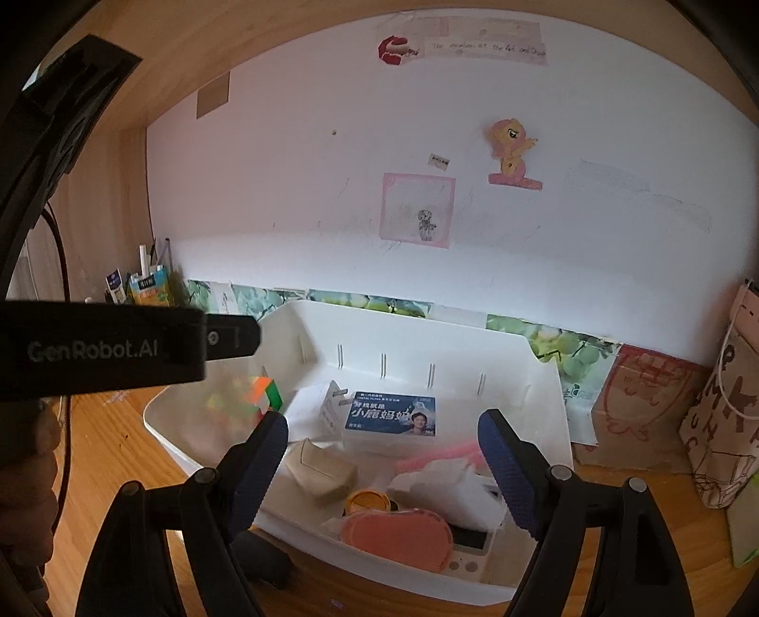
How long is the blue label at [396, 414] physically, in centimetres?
That's around 7.9 centimetres.
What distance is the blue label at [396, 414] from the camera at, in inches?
10.4 inches from the camera.
